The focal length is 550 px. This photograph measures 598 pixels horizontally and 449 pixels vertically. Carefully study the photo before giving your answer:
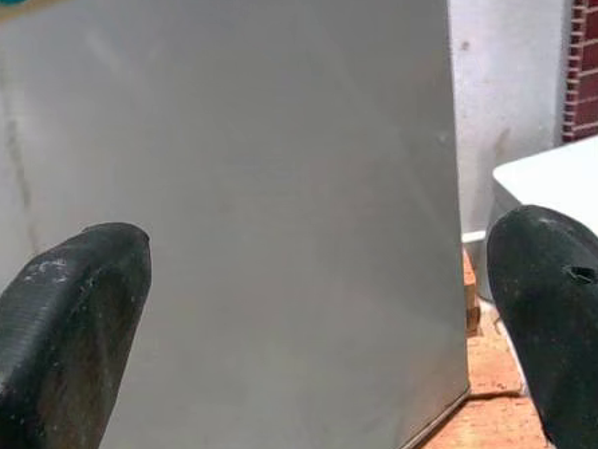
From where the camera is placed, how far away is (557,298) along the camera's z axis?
0.08 m

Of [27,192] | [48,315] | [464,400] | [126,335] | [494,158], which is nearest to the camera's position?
[48,315]

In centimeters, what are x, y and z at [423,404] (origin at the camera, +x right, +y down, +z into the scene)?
(14.9, 21.8, 66.7)

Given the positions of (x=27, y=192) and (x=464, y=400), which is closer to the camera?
(x=27, y=192)

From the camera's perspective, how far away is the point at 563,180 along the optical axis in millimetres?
864

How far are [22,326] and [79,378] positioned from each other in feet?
0.04

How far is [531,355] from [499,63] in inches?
35.12

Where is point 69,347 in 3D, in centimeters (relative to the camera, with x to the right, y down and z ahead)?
(-2.8, 1.5, 6.6)

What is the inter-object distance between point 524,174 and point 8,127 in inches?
31.71

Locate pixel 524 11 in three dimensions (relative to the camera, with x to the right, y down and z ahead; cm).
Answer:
(34.5, -32.6, 84.3)

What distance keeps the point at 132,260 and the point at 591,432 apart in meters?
0.07

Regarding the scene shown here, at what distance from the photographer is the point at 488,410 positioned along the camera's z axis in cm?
72.4

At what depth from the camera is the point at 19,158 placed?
0.27 m

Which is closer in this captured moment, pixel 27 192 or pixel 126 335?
pixel 126 335

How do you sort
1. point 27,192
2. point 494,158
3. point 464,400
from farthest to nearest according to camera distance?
point 494,158
point 464,400
point 27,192

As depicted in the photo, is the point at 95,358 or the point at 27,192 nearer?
the point at 95,358

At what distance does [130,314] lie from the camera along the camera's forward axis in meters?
0.09

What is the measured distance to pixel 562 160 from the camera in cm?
90.0

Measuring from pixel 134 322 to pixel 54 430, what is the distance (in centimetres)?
3.1

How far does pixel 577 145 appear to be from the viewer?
0.92 metres

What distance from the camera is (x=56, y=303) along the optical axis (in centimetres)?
6.7

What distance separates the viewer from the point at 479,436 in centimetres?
70.4

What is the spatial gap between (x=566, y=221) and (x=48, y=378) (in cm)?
8.0
